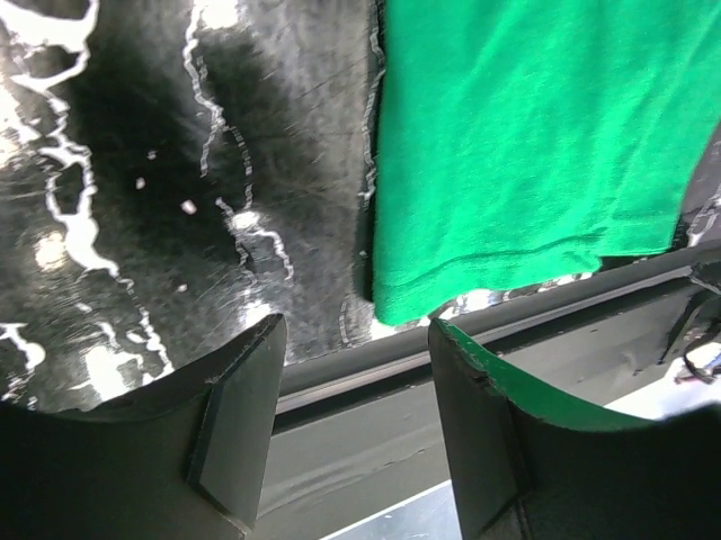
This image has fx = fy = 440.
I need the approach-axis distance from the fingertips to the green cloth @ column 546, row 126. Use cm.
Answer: 7.3 cm
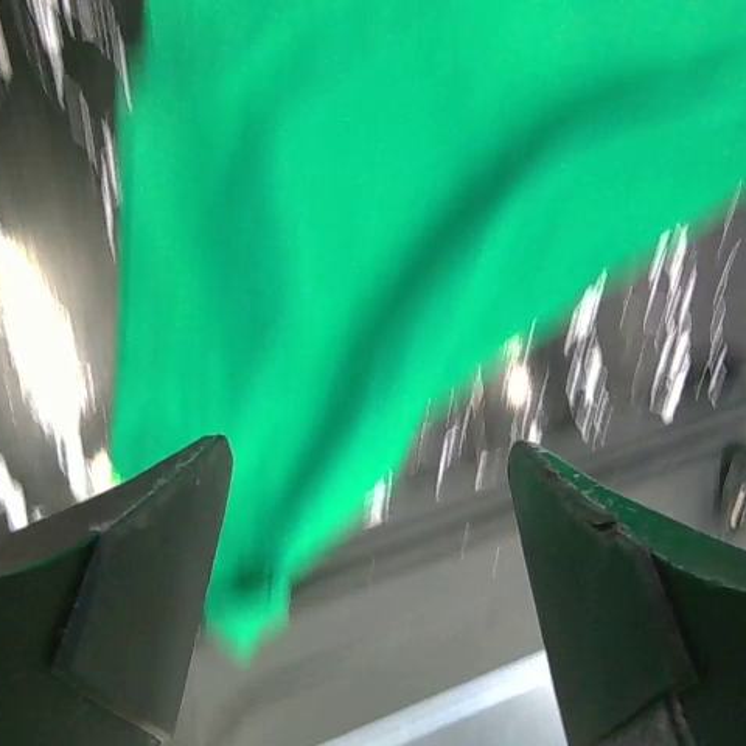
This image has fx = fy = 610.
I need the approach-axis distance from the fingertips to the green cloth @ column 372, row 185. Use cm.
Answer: 17.0 cm
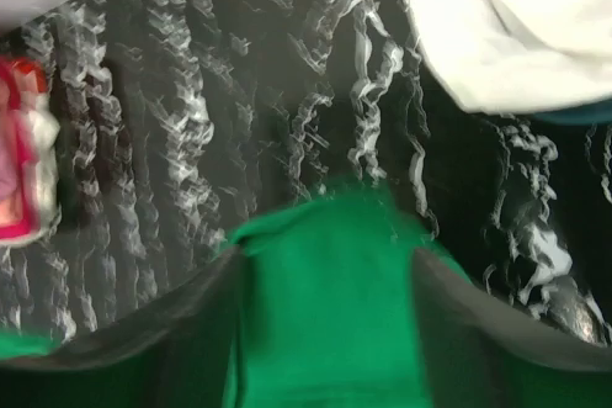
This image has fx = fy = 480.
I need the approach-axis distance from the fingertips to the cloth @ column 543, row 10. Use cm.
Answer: 17.3 cm
